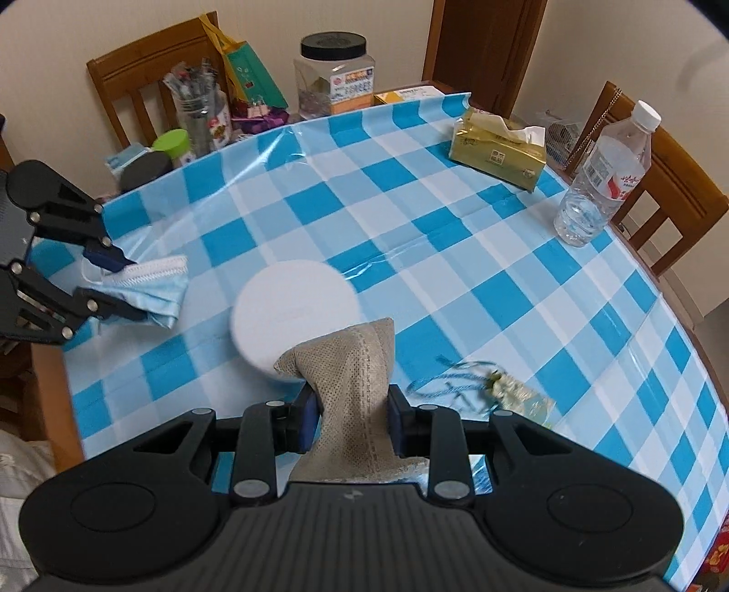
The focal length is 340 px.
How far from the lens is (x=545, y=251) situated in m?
0.378

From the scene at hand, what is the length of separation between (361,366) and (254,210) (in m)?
0.323

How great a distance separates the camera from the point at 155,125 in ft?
2.655

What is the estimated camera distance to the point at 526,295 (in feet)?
1.142

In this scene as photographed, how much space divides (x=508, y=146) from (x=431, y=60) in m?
1.234

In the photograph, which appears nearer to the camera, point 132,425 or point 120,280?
point 120,280

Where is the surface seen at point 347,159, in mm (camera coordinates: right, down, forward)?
(-7, -214, 440)

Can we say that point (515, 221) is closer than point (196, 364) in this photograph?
No

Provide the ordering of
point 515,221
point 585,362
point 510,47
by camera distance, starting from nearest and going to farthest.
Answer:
point 585,362, point 515,221, point 510,47

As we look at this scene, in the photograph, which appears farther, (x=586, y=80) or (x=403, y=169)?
(x=586, y=80)

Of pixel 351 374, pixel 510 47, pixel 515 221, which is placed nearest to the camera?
pixel 351 374

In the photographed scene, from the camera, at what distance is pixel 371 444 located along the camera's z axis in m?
0.125

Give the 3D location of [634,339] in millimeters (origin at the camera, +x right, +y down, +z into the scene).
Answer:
(361, 35, 324)

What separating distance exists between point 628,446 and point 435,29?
157.7 centimetres

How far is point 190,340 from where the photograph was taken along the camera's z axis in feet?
1.029

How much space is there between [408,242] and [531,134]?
0.264 meters

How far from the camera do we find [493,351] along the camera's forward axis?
12.50 inches

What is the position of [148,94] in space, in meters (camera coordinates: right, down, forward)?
(-0.607, -0.649, 0.716)

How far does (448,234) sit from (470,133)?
170 mm

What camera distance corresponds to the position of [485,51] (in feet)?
4.932

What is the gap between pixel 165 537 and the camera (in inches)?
1.50

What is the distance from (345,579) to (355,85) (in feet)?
1.693

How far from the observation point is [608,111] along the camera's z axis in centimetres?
50.1
